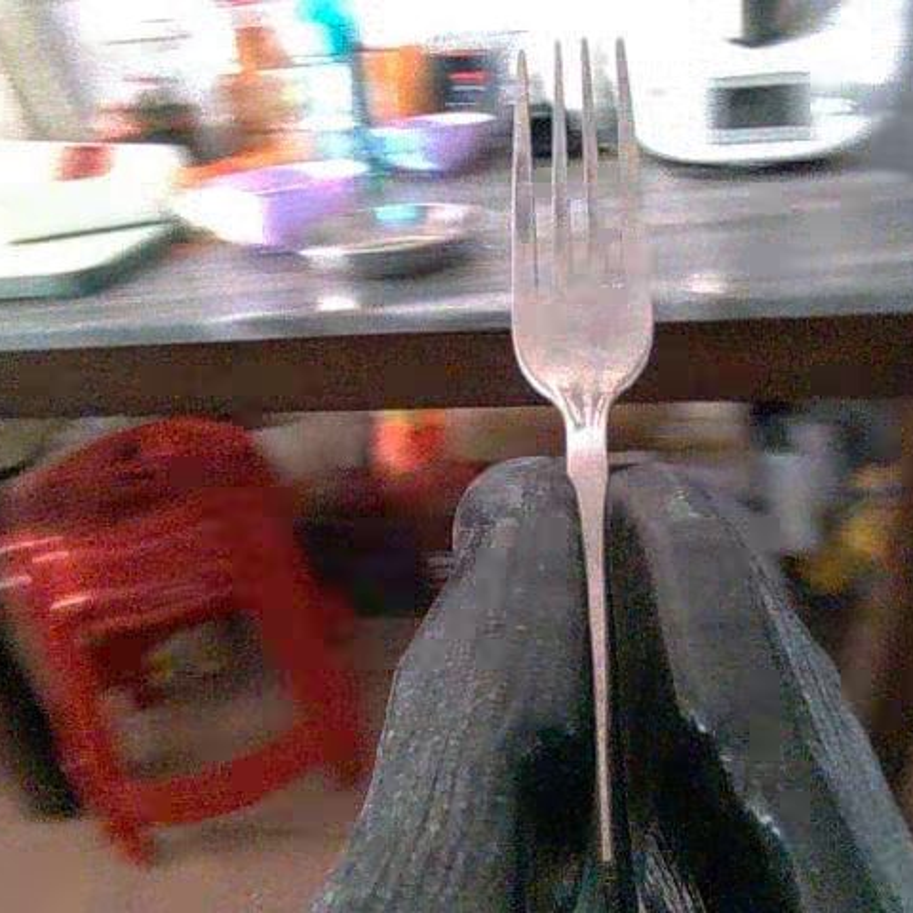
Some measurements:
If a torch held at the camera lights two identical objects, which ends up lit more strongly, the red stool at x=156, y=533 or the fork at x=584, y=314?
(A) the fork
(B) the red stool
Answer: (A)
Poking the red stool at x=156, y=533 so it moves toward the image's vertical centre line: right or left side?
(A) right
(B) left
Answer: (B)
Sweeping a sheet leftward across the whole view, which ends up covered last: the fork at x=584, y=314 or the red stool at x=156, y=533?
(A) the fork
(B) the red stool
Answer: (B)
